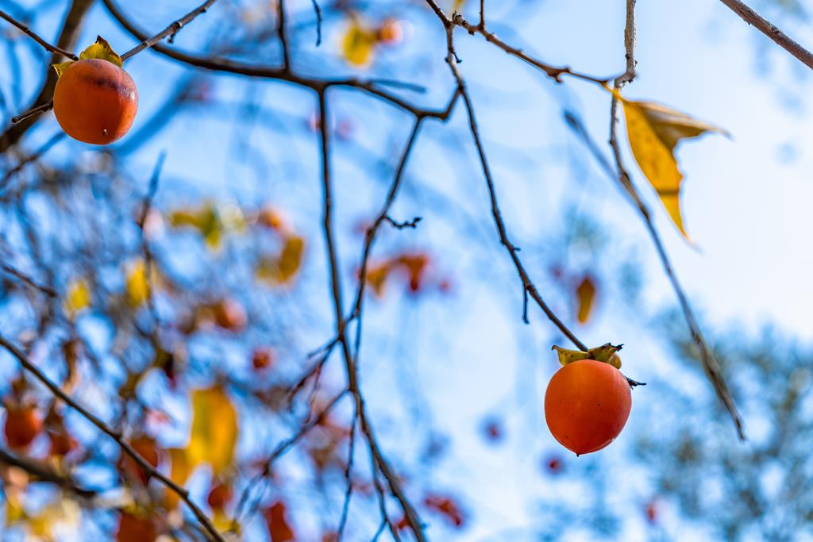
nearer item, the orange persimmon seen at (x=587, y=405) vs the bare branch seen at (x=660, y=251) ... the orange persimmon
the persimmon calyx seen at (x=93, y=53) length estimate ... 0.041 meters
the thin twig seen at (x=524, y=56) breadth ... 0.005 meters
